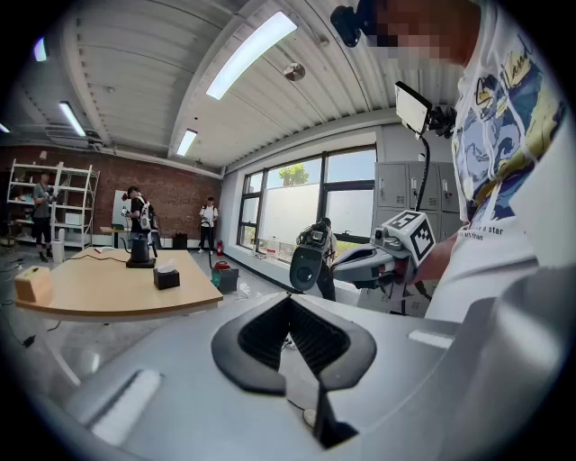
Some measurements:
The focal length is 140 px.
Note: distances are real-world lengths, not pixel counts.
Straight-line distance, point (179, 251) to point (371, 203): 96 inches.
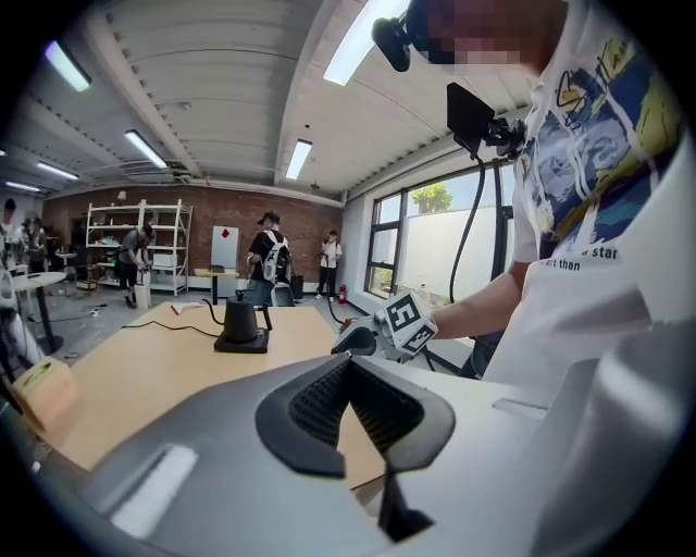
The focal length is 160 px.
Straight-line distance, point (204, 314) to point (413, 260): 108 inches.
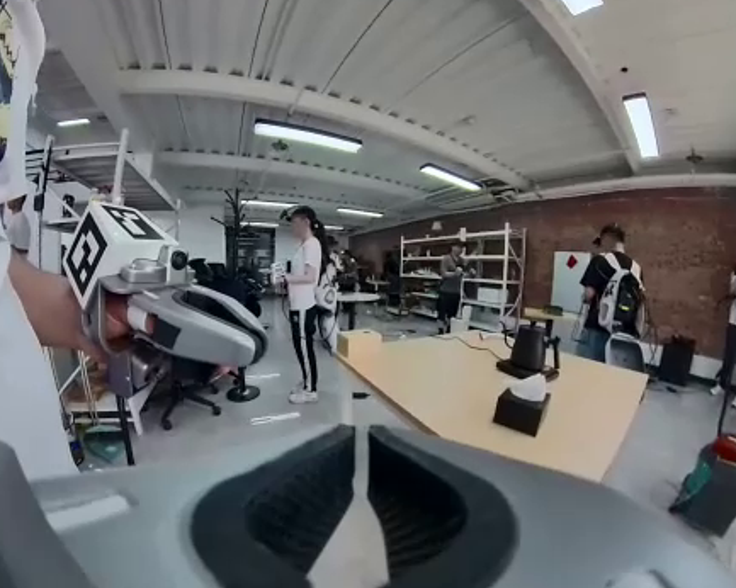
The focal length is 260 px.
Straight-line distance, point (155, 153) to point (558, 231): 245 inches.
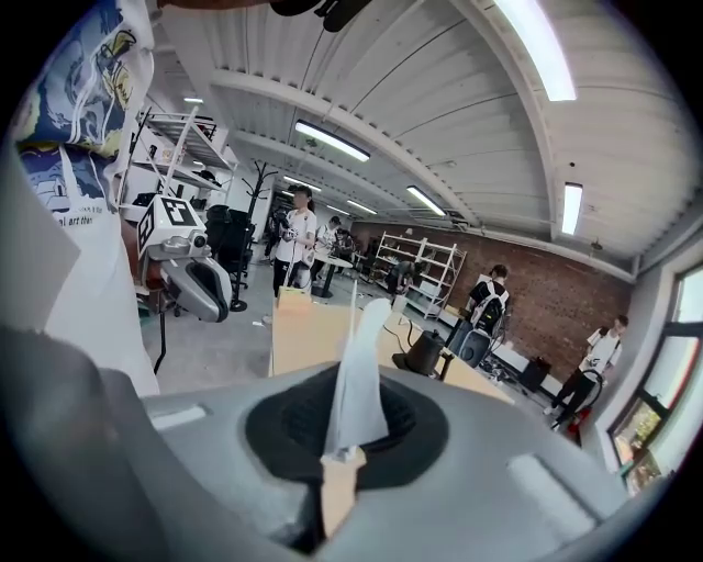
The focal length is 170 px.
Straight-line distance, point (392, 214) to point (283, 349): 223 inches.
